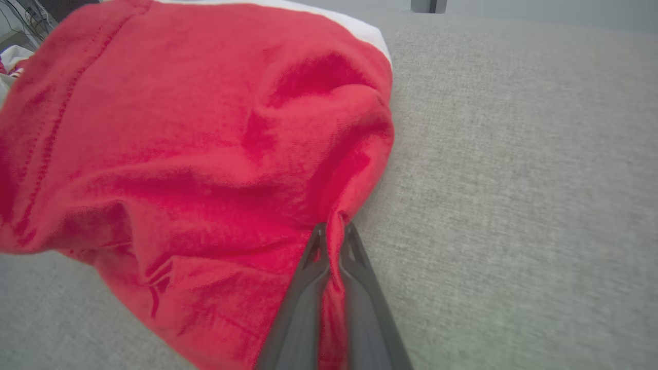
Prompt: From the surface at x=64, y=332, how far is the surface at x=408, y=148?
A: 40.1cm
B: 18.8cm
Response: B

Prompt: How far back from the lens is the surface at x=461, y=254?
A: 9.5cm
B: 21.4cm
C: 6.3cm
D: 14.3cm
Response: A

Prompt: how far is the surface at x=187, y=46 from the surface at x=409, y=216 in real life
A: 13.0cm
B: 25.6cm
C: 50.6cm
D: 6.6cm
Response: A

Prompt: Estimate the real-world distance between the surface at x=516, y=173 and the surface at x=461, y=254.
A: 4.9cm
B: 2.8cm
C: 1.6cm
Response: A

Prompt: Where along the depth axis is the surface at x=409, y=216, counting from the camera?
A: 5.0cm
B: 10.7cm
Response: B

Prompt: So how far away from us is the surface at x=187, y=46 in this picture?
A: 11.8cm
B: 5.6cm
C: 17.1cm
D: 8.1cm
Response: A

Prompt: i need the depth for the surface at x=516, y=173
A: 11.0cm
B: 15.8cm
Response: A

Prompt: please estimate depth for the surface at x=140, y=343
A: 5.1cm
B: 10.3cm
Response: B

